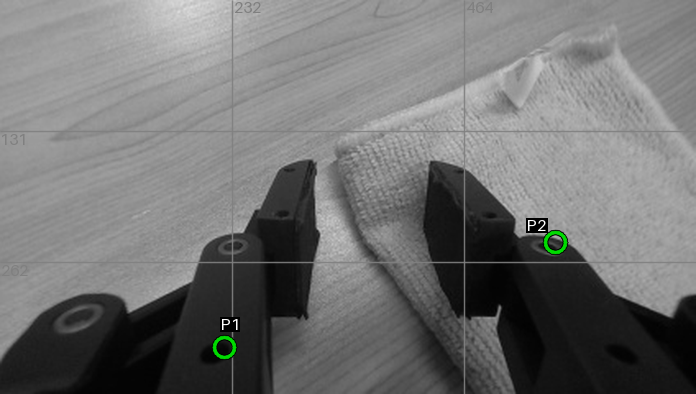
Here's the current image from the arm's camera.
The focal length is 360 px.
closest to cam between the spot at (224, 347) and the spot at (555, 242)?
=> The spot at (224, 347)
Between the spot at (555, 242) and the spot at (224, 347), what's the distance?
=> 7cm
